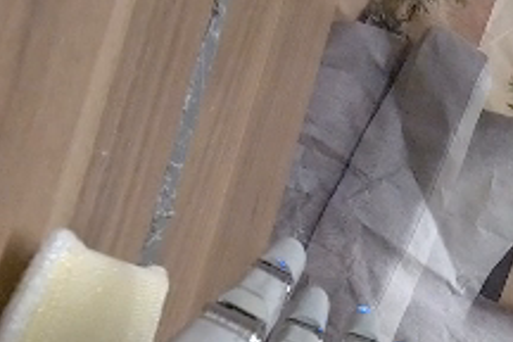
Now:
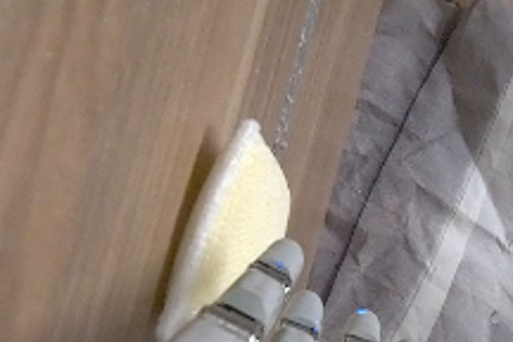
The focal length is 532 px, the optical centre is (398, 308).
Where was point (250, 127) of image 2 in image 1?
[61, 237]
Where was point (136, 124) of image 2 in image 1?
out of view
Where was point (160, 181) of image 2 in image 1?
out of view
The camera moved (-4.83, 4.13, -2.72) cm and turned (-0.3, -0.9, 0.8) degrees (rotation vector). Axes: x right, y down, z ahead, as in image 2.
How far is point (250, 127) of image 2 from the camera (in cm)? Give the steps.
In image 1: (61, 237)
Lens distortion: small, but non-square pixels can throw off triangulation
Estimated depth: about 19.3 cm
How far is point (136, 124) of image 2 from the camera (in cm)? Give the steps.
In image 1: out of view, so can't triangulate
Estimated depth: about 14.7 cm
